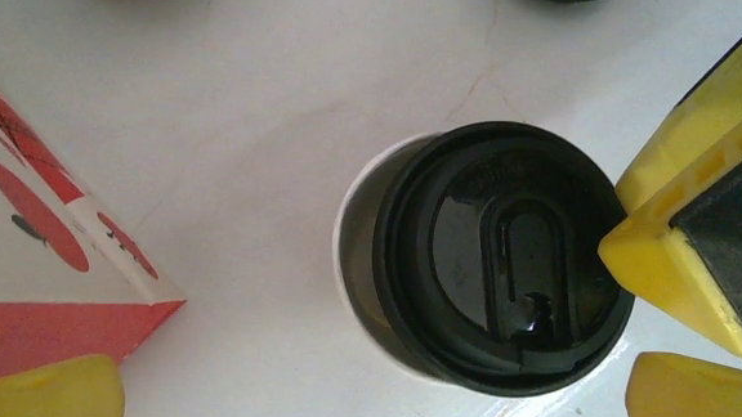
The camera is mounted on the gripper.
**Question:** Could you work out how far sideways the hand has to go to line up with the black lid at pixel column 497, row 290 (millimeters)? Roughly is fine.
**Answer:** 37 to the right

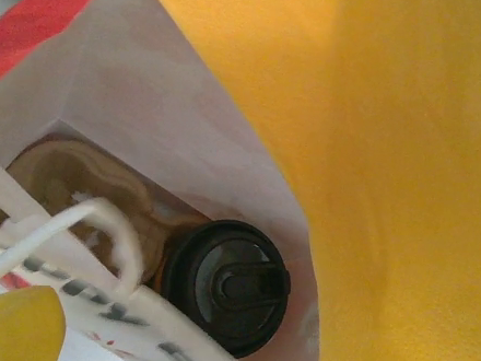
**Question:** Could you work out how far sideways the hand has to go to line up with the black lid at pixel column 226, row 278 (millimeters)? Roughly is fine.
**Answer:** 30 to the left

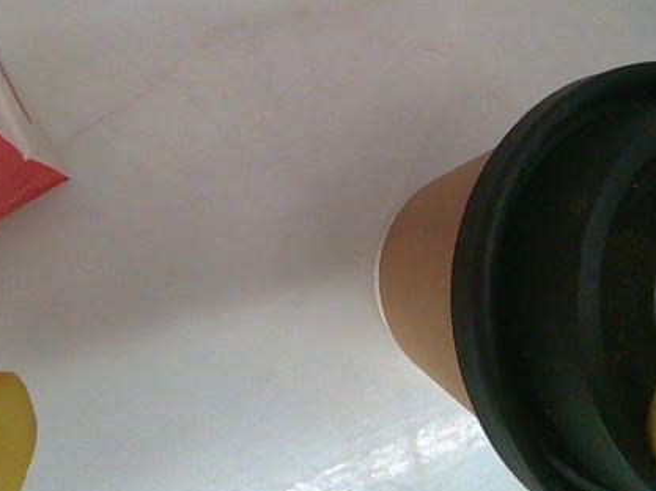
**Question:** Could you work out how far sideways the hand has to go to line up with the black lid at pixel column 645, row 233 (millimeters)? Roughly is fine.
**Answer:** 48 to the right

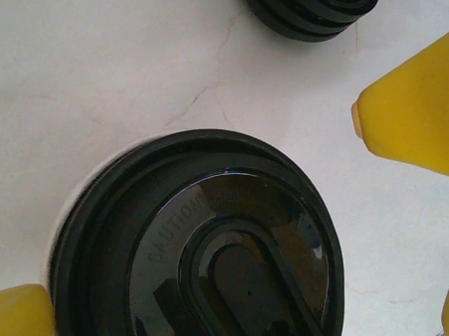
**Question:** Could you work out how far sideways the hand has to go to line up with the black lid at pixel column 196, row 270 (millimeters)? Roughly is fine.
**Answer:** 12 to the left

